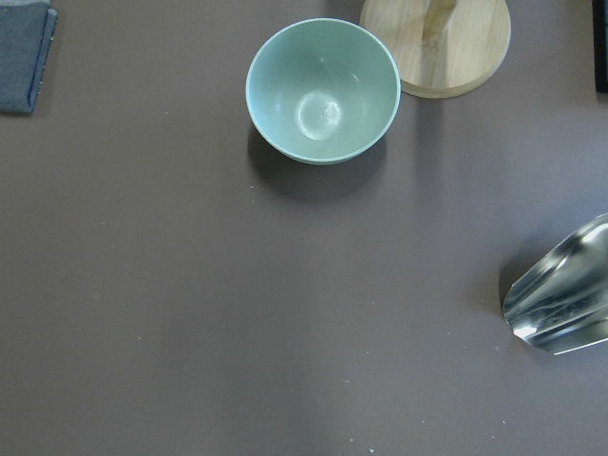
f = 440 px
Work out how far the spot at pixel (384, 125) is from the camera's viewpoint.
Estimated at 14.9 in.

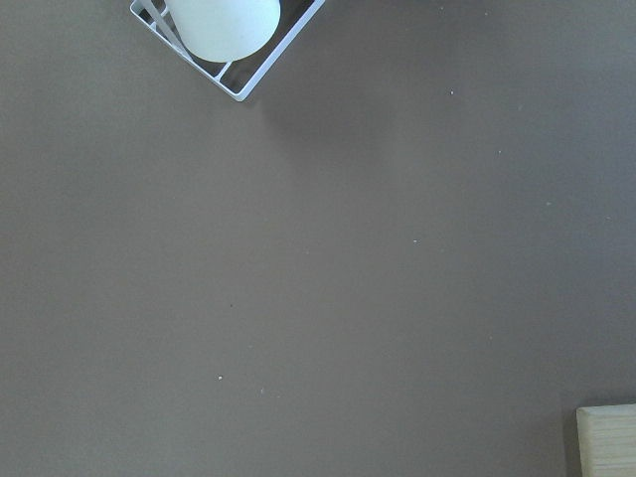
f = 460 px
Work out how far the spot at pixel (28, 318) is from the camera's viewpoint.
Estimated at 16.6 in.

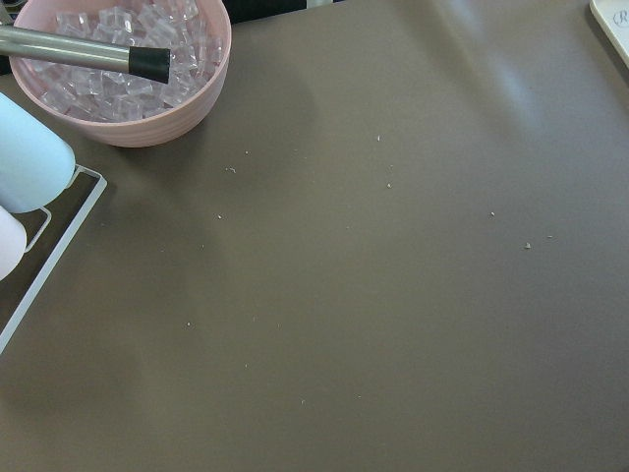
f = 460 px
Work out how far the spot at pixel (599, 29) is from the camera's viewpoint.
Estimated at 23.4 in.

